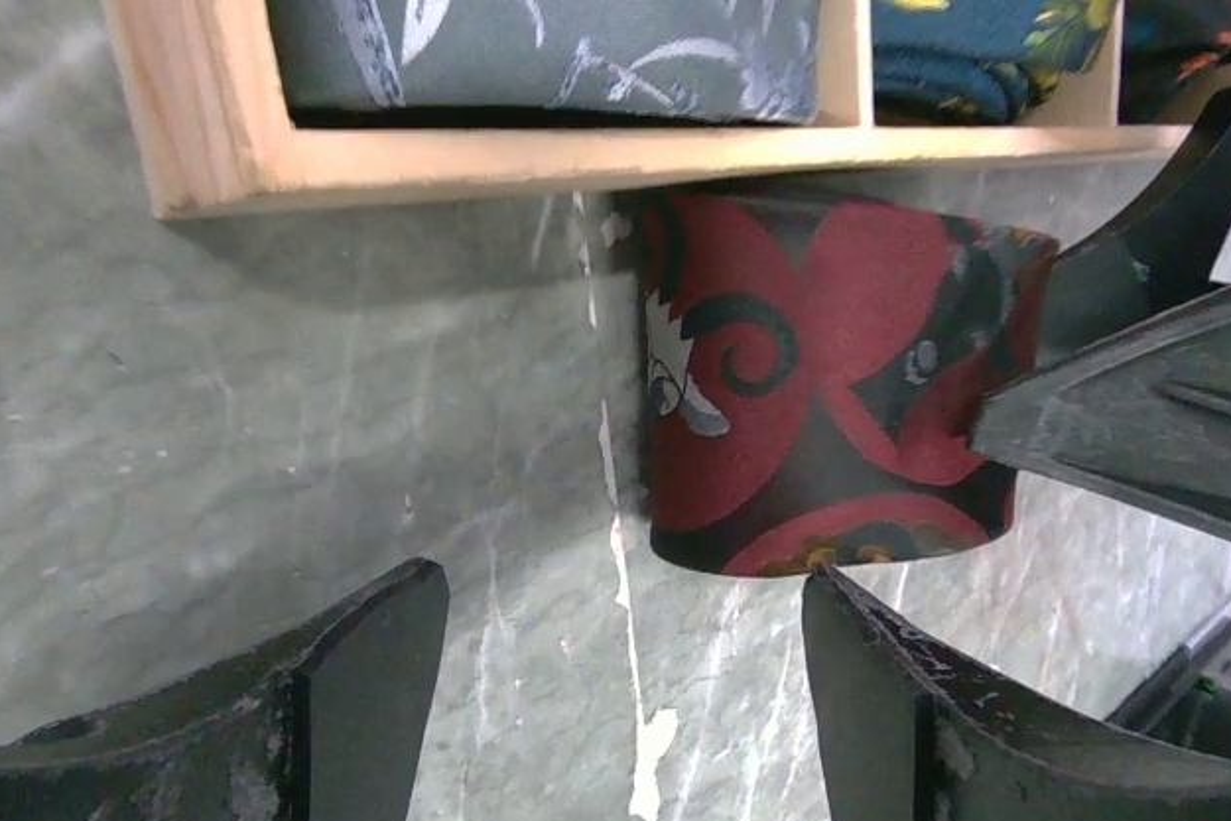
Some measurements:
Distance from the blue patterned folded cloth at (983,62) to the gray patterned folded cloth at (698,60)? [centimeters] About 9.3 cm.
